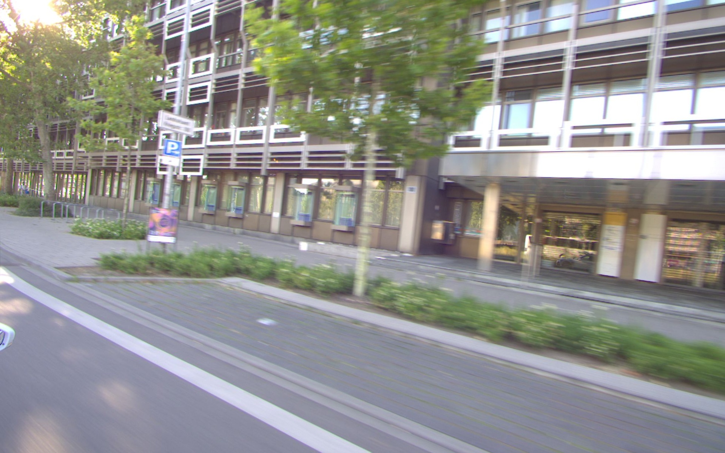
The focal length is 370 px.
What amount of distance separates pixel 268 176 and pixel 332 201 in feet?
12.5

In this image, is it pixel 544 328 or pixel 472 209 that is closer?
pixel 544 328

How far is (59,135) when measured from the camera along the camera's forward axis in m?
41.3

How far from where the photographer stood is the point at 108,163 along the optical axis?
88.5 ft

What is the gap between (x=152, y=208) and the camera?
2561cm

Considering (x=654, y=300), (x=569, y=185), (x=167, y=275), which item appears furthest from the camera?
(x=569, y=185)

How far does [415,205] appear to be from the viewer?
1487 centimetres

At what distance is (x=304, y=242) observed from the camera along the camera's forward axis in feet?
59.0

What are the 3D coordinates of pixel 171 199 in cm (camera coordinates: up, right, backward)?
(231, -1258, -2431)

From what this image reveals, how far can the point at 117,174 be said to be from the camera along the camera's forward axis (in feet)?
97.2

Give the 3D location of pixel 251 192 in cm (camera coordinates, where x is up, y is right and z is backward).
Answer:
(234, -622, -2052)

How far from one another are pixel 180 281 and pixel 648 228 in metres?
14.8

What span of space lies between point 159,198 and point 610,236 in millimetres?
25798

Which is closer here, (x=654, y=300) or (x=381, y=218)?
(x=654, y=300)

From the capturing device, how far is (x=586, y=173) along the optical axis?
29.3 ft

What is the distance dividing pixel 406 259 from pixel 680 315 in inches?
291

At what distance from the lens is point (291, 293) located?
7355mm

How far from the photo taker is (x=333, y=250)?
15073 mm

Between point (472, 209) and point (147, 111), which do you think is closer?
point (147, 111)

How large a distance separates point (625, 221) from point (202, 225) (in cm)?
2127

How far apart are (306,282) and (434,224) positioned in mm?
9296

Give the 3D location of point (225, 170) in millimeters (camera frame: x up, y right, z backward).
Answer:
(3652, -7984, -21431)

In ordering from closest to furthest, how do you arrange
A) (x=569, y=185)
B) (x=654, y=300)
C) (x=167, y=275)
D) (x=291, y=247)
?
(x=167, y=275) → (x=654, y=300) → (x=569, y=185) → (x=291, y=247)
